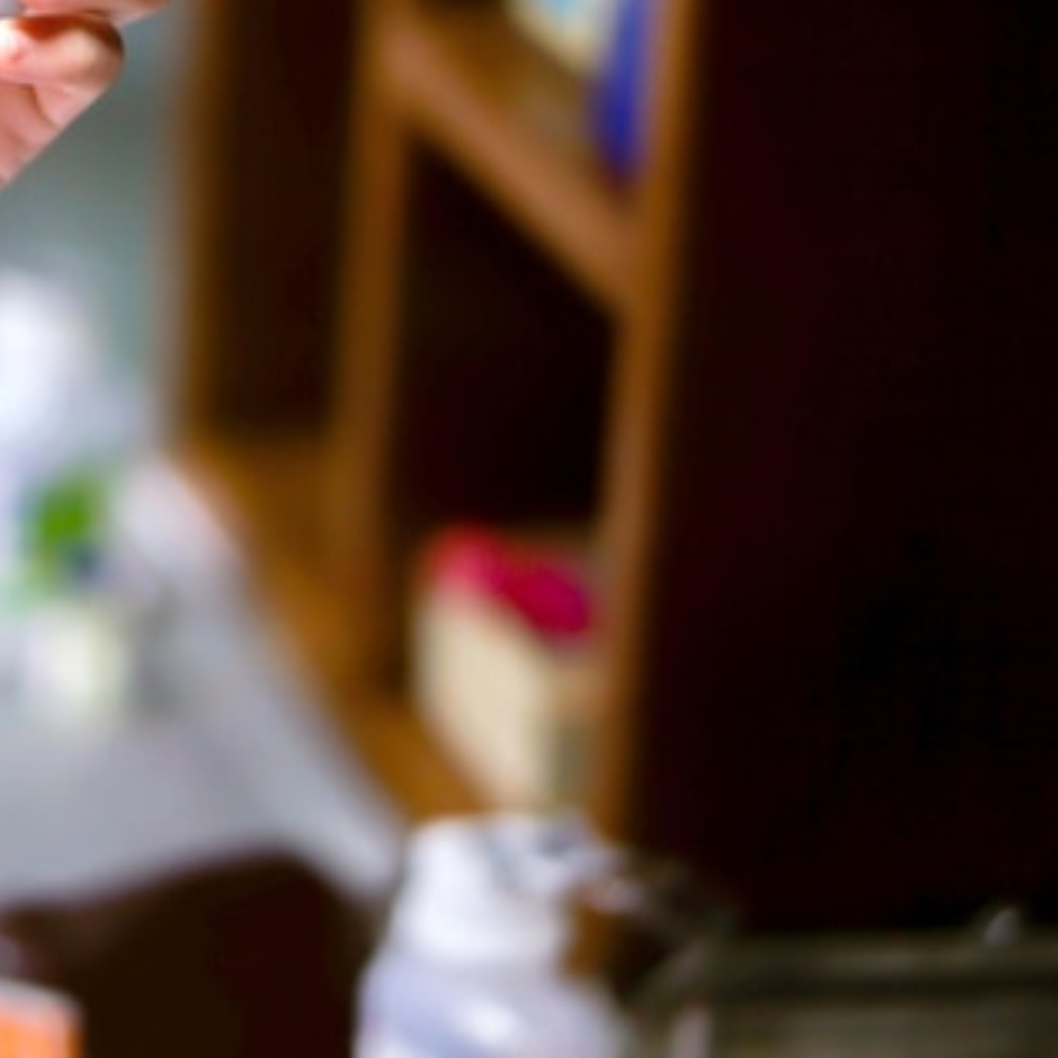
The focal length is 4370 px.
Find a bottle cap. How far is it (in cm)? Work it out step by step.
Location: (485, 892)
Opposite edges: (395, 906), (579, 879)
Size in the image = sqrt((579 - 395)**2 + (906 - 879)**2) = 186 px
Real size ~ 4.6 cm
Distance = focal length * real size / size in the image = 4370 * 4.6 / 186 = 108.1 cm
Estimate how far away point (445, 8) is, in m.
1.321
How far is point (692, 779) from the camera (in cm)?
113.9
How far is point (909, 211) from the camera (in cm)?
108.9
